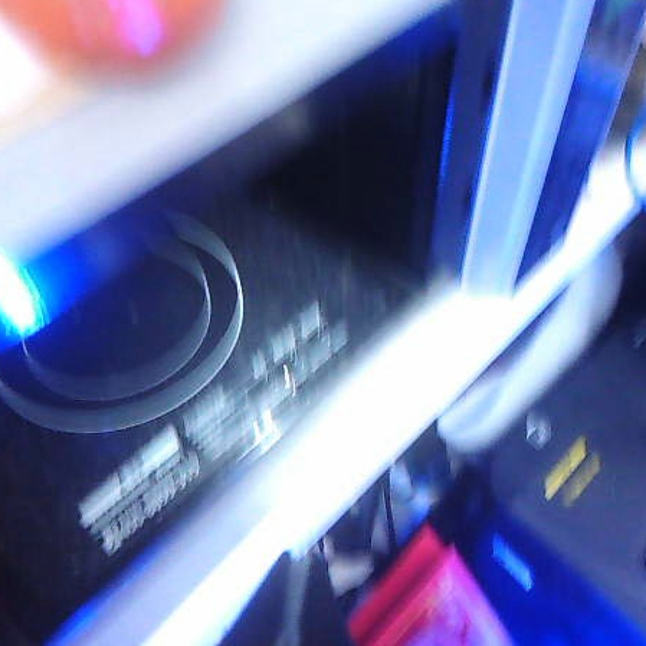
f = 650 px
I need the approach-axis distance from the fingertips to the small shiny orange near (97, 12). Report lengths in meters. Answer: 0.125 meters
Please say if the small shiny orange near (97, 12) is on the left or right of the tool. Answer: Left
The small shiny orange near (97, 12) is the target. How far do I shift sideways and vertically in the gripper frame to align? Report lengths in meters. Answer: Left 0.063 meters, up 0.062 meters
